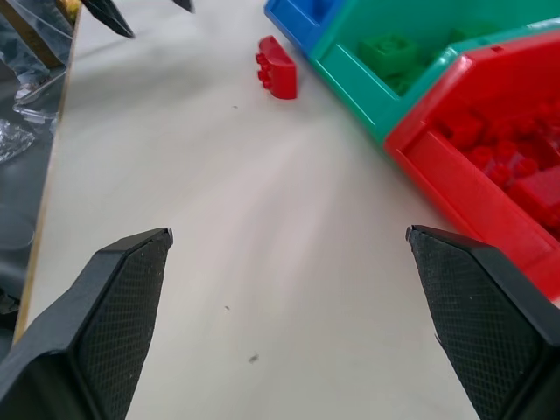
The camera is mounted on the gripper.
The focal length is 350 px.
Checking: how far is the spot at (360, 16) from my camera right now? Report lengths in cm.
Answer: About 27 cm from the camera.
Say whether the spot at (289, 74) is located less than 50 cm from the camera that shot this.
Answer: yes
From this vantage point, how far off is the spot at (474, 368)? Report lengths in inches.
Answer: About 3 in.
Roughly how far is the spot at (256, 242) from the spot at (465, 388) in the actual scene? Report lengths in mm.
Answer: About 145 mm, straight-line.
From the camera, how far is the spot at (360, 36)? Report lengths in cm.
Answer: I'd estimate 28 cm.
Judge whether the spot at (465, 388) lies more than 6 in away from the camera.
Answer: no
